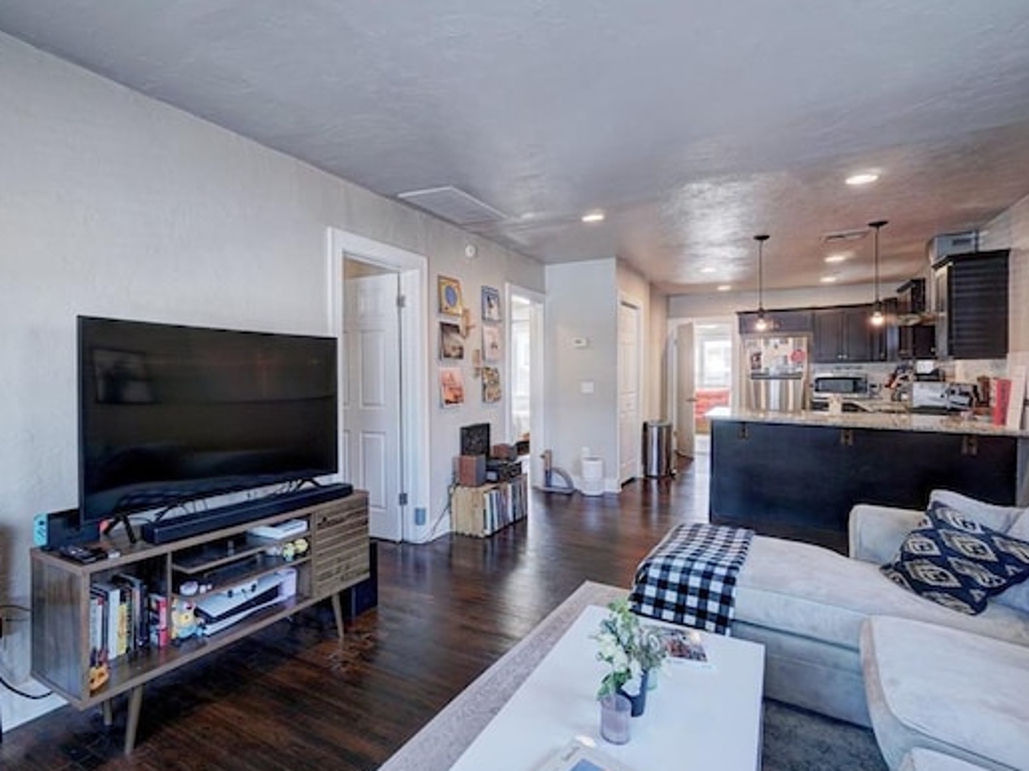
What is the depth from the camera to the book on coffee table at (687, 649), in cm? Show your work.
Edges: (660, 630), (709, 665)
Physical size parallel to the image plane: about 19.9 cm
Size in pixels = sqrt((709 - 660)^2 + (665 - 630)^2) = 60 px
Focal length: about 580 px
Distance from the camera = focal length * physical size / size in pixels = 580 * 19.9 / 60 = 192.4 cm
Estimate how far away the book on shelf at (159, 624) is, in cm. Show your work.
Edges: (159, 594), (160, 648)
Physical size parallel to the image plane: about 20.4 cm
Size in pixels = sqrt((160 - 159)^2 + (648 - 594)^2) = 54 px
Distance from the camera = focal length * physical size / size in pixels = 580 * 20.4 / 54 = 219.1 cm
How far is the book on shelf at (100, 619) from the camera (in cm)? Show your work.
Edges: (101, 584), (101, 665)
Physical size parallel to the image plane: about 28.5 cm
Size in pixels = 665 - 584 = 81 px
Distance from the camera = focal length * physical size / size in pixels = 580 * 28.5 / 81 = 204.1 cm
